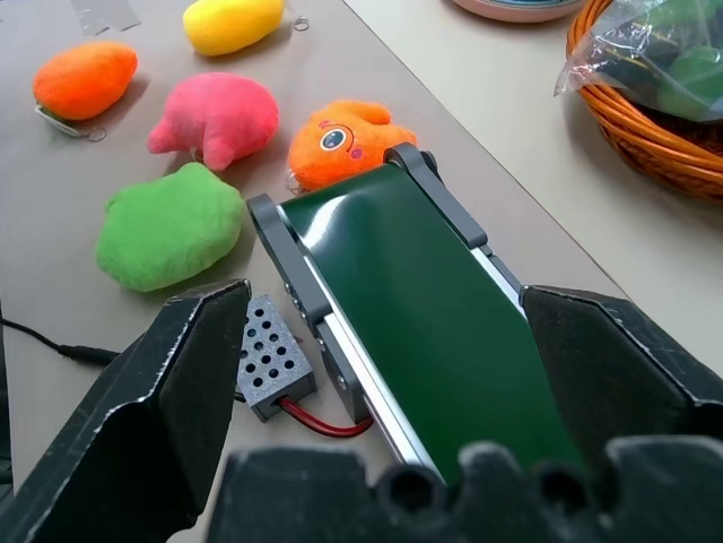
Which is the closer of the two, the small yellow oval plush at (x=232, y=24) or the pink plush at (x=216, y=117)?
pink plush
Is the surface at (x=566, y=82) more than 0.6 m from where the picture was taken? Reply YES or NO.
NO
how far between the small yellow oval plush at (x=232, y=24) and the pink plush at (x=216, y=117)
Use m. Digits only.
0.158
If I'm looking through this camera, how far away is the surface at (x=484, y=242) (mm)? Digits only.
248
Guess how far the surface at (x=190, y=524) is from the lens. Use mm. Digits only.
70
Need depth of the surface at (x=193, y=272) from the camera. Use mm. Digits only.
284
